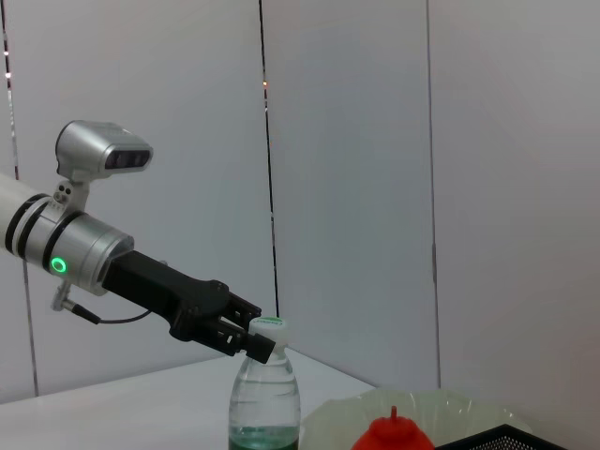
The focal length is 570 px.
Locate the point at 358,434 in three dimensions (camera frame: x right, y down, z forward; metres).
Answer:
(0.054, 0.216, 0.593)

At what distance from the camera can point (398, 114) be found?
718 millimetres

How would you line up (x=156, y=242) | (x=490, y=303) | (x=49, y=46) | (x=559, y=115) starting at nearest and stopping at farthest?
1. (x=559, y=115)
2. (x=490, y=303)
3. (x=49, y=46)
4. (x=156, y=242)

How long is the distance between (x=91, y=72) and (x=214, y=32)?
21.4cm

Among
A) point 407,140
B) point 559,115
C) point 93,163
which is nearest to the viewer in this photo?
point 93,163

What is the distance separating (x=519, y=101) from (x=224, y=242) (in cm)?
57.2

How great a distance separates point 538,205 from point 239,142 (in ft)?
1.855

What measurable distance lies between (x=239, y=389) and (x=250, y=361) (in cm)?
2.4

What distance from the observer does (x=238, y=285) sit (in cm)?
100.8

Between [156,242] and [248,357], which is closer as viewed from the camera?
[248,357]

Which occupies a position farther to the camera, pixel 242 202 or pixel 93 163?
pixel 242 202

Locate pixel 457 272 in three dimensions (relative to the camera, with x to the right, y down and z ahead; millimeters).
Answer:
(176, 53, 660)

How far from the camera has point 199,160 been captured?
958 millimetres

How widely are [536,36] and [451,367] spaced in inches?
14.96

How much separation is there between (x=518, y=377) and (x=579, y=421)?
72mm

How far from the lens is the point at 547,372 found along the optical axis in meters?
0.571

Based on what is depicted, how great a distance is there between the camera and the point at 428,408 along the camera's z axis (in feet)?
2.051

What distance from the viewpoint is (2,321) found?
83.4 cm

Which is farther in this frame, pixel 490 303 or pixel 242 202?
pixel 242 202

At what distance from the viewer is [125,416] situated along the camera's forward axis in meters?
0.751

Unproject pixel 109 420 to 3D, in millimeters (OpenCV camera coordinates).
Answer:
(-254, 251, 739)

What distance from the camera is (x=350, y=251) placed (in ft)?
2.745

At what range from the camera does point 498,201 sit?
60.0 cm
